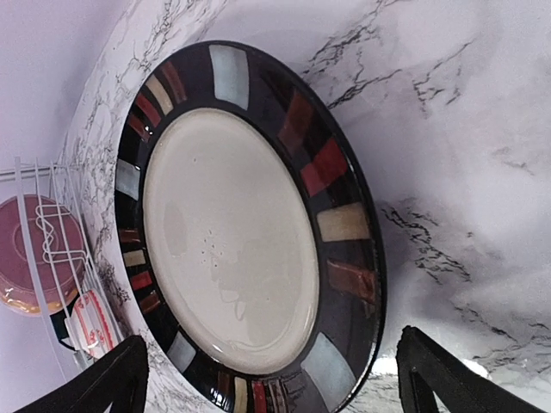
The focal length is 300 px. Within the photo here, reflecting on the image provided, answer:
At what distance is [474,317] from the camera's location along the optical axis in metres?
0.086

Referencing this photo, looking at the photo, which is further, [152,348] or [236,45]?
[152,348]

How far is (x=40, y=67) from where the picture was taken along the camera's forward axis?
32.3 centimetres

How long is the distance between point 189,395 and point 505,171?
1.085 ft

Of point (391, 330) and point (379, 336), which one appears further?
point (391, 330)

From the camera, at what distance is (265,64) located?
10.0 centimetres

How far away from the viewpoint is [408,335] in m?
0.088

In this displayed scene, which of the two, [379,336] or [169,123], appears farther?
[169,123]

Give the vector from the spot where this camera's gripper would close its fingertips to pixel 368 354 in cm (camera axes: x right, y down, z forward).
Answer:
(3.2, 0.0, -0.6)

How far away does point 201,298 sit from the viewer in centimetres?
18.6

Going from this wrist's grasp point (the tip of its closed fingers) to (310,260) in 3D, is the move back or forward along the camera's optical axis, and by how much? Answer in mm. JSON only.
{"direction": "forward", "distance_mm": 24}

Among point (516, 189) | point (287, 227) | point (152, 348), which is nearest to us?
point (516, 189)

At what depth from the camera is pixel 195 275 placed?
0.609 feet

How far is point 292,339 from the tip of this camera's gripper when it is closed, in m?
0.040

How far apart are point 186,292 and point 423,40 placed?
20.1cm

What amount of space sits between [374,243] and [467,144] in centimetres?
4.7

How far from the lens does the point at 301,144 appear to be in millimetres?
103

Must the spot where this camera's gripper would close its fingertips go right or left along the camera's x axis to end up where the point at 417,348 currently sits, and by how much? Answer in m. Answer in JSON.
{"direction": "right", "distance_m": 0.046}

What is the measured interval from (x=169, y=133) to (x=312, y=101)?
116 millimetres

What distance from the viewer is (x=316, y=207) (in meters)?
0.106

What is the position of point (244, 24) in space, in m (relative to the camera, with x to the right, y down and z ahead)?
(-0.013, -0.097, 0.140)

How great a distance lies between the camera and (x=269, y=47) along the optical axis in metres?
0.132

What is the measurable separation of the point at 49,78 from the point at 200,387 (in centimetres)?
48.9

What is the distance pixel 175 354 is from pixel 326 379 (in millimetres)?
141

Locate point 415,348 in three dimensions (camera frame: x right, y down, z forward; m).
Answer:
(0.048, 0.048, 0.082)

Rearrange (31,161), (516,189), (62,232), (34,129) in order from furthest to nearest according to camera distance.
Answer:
(31,161) → (34,129) → (62,232) → (516,189)

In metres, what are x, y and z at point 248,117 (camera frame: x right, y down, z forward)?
(-0.009, -0.038, 0.125)
